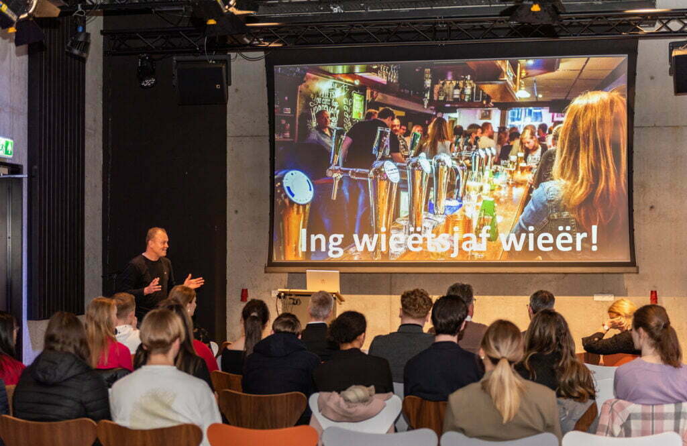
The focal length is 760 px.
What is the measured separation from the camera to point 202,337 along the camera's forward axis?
5.69m

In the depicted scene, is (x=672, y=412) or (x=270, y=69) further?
(x=270, y=69)

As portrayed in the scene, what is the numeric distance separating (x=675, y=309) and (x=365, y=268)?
331cm

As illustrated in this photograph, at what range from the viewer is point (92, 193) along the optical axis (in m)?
8.23

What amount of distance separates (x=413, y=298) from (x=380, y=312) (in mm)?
3951

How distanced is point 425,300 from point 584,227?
3712 mm

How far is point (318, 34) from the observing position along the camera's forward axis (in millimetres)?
8234

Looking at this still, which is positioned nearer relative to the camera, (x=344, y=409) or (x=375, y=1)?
(x=344, y=409)

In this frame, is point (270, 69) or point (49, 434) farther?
point (270, 69)

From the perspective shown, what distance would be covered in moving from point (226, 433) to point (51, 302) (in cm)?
468

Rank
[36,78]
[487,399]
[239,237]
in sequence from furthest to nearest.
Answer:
[239,237]
[36,78]
[487,399]

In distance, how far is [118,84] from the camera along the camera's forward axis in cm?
856

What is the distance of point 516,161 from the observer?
784 cm

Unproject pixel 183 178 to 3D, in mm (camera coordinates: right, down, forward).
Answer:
(-1794, -496, 8555)

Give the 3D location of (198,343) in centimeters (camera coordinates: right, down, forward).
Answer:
(-86, 72, 452)

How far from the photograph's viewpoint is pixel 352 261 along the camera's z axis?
26.4ft

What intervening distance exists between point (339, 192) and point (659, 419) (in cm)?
513

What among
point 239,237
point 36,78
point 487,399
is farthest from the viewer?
point 239,237

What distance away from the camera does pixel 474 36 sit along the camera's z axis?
8062 mm

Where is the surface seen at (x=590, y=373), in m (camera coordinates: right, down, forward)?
(1.21, 0.73, 3.73)

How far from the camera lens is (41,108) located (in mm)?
7109

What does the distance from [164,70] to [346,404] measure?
6193 mm

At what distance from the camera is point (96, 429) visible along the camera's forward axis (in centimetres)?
316
